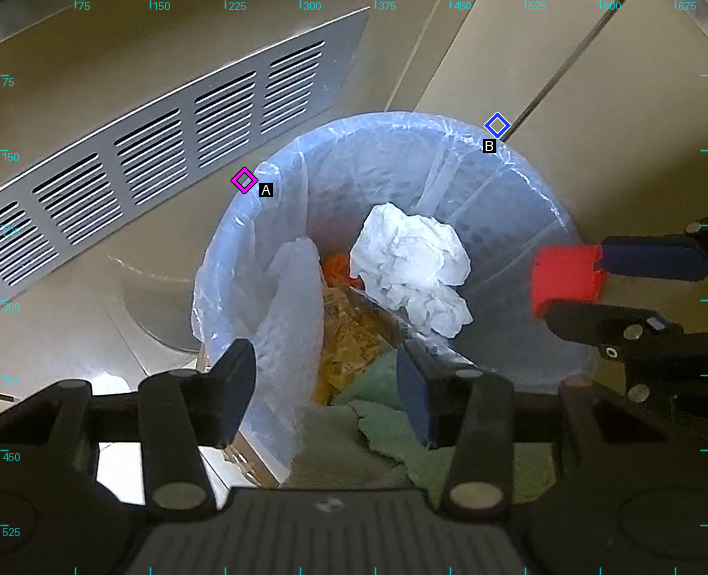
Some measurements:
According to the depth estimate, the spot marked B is 33.3 cm from the camera.
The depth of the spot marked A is 29.3 cm.
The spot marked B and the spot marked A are 17.6 cm apart.
